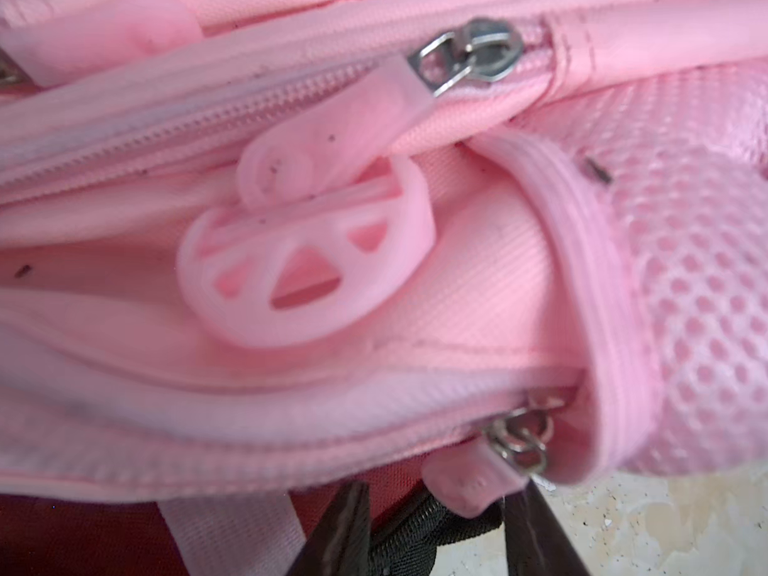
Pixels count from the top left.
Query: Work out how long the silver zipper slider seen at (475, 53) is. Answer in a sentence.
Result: I'd put the silver zipper slider seen at (475, 53) at 1.8 cm.
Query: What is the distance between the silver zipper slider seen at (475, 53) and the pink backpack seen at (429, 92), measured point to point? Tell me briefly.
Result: Straight line: 1.1 cm.
